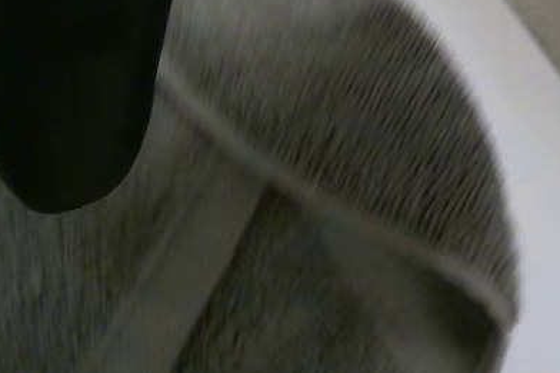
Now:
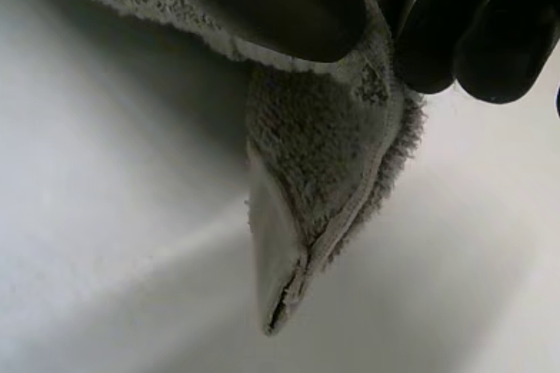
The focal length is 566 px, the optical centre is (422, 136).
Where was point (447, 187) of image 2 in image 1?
out of view
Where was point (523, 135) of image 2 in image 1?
out of view
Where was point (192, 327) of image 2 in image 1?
out of view
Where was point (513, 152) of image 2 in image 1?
out of view
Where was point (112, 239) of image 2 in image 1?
out of view
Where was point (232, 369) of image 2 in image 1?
out of view
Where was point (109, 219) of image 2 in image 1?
out of view
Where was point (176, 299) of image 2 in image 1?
out of view
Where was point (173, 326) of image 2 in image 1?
out of view
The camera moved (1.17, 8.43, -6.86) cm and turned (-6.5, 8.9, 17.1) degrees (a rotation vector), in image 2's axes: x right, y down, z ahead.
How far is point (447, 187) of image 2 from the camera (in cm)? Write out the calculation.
Same point in image 1: out of view, so can't triangulate
Depth ≈ 28.3 cm
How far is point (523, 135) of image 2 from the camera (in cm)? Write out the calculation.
Same point in image 1: out of view, so can't triangulate
Depth ≈ 38.3 cm
